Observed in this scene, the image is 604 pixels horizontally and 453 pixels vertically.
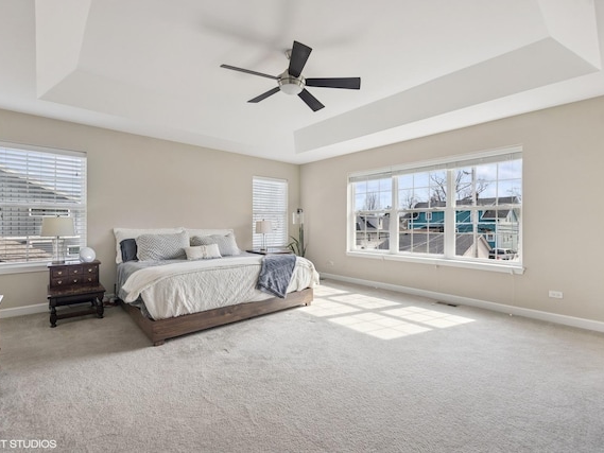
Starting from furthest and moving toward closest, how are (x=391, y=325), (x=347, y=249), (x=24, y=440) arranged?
1. (x=347, y=249)
2. (x=391, y=325)
3. (x=24, y=440)

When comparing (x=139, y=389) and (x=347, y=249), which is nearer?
(x=139, y=389)

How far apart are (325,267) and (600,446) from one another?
5136 mm

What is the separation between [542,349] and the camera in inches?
113

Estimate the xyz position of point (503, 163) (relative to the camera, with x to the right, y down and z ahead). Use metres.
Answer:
(2.76, -0.86, 4.13)

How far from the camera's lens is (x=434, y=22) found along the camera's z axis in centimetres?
253

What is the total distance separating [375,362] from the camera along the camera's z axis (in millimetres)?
2638

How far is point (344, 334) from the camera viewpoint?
3.28m

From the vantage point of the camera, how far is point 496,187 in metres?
4.23

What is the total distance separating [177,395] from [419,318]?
2832 millimetres

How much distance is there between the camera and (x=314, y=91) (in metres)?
3.96

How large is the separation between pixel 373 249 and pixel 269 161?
2865 millimetres

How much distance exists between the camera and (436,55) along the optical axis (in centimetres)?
302

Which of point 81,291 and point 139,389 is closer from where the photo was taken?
point 139,389

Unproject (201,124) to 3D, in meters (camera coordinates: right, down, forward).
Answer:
(-1.53, -1.55, 4.72)

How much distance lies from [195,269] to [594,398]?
3.47m

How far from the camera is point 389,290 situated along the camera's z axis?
211 inches

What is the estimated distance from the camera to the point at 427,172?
16.3 ft

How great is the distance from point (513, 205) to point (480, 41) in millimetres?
2234

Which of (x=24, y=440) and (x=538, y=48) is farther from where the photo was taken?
(x=538, y=48)

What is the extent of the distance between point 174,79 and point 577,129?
4668 millimetres

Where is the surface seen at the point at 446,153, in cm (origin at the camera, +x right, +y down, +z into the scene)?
(219, -111, 461)

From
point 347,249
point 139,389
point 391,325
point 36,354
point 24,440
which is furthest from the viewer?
point 347,249
